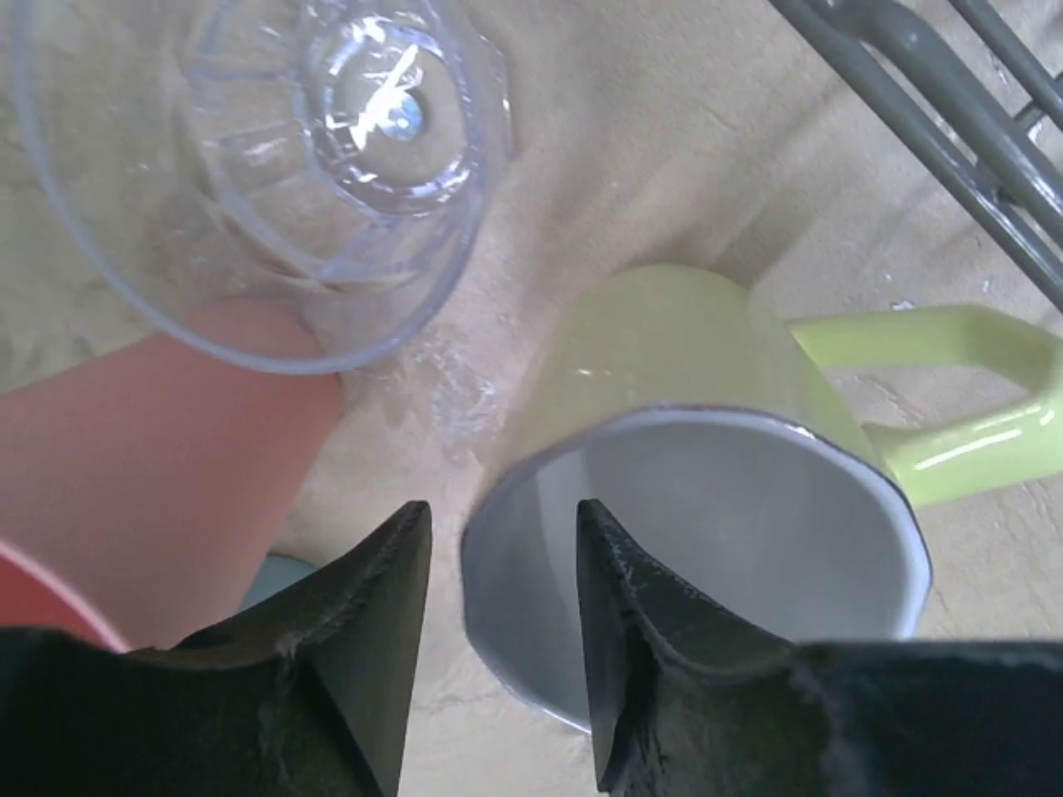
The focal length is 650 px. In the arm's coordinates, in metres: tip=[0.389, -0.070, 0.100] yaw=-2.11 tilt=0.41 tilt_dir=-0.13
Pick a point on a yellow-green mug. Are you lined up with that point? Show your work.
Yellow-green mug: pixel (685, 407)
Going straight down, the gripper lands at: (504, 512)
Offset right in the image ≈ 0.034 m
Offset up in the image ≈ 0.044 m
Image right, in the arm's axes = (cos(yaw), sin(yaw)) = (cos(-2.11), sin(-2.11)) = (-0.513, -0.858)
Image up, in the arm's axes = (-sin(yaw), cos(yaw)) = (0.858, -0.513)
Move = offset right × image right + offset up × image up = 0.034 × (-0.513, -0.858) + 0.044 × (0.858, -0.513) = (0.020, -0.052) m
Goal = tip + move = (0.389, -0.070) + (0.020, -0.052) = (0.409, -0.122) m
Length of the move = √(0.020² + (-0.052)²) = 0.056 m
Lined up (within 0.02 m)? 0.056 ≥ 0.02, so no
